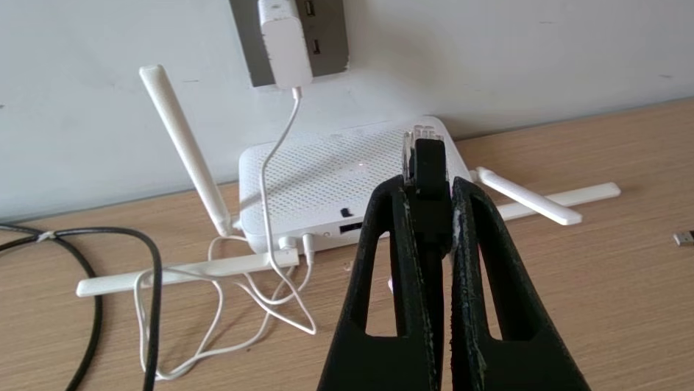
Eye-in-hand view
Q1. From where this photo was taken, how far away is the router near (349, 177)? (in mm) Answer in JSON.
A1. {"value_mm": 422}

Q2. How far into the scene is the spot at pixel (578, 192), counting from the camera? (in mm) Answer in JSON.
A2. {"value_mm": 395}

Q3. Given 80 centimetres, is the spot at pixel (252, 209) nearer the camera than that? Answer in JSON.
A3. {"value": true}

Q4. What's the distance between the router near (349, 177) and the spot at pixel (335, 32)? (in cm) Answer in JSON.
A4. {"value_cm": 12.1}

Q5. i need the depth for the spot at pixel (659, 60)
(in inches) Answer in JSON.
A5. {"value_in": 18.7}

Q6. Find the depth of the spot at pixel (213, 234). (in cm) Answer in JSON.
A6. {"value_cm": 44.4}

